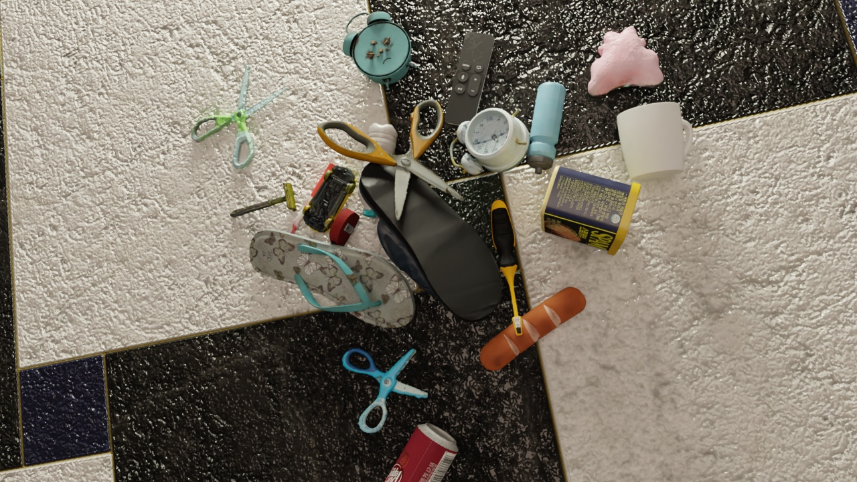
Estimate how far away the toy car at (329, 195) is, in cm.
91.1
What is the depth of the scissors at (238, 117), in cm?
96.8
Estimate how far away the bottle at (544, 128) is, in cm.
87.1
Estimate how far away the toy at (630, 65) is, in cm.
86.4
